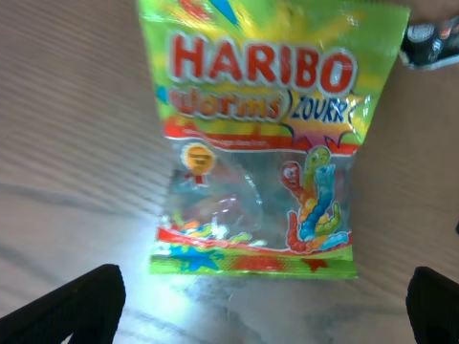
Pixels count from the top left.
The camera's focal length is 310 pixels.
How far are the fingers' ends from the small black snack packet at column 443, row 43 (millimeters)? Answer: The gap is 198 millimeters.
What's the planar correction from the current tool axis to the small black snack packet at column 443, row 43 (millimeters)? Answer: You'd move 118 millimeters right and 59 millimeters up.
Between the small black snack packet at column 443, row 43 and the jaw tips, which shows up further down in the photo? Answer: The jaw tips are further down in the photo.
